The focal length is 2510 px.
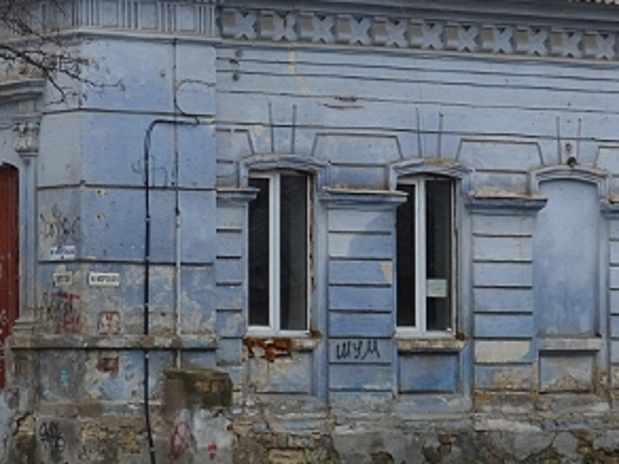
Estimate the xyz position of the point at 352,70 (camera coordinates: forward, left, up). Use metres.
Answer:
(26.20, -0.45, 1.68)

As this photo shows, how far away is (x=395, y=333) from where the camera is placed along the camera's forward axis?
86.3 ft

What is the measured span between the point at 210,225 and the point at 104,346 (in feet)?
5.65

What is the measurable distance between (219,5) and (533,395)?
18.6 feet

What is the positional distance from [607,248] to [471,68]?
103 inches

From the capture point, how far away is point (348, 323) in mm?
26027

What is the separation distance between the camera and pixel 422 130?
26.6 meters

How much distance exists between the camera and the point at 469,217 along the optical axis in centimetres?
2691

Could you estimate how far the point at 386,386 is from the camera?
2624 centimetres

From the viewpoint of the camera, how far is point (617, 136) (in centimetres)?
2797

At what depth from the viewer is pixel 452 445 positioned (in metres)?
26.5

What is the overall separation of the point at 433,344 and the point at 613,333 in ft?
7.99

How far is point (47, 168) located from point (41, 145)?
260mm

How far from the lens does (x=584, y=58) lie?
91.1ft

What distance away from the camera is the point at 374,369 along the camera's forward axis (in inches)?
1030

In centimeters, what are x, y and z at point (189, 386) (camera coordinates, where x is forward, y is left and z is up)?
(2434, 116, -150)

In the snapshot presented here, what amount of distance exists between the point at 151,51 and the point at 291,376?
367 centimetres

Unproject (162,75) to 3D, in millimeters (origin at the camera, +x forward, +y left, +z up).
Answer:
(24619, 1448, 1542)
